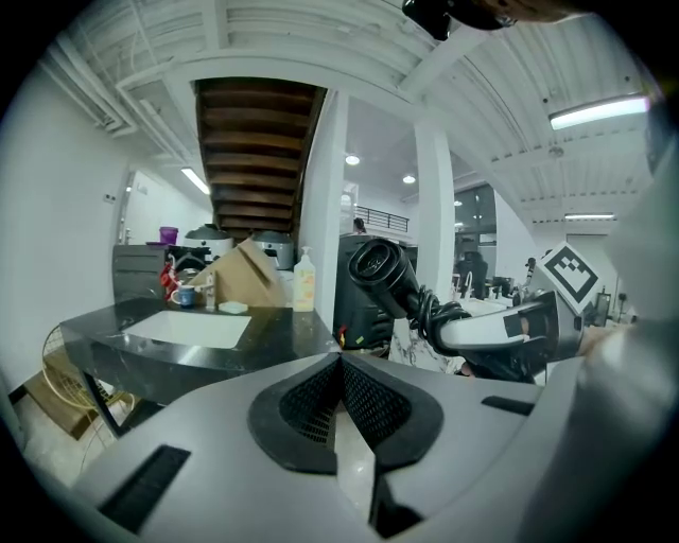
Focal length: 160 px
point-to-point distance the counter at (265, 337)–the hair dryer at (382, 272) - 0.43 meters
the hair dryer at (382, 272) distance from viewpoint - 0.17 meters
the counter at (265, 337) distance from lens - 0.44 meters
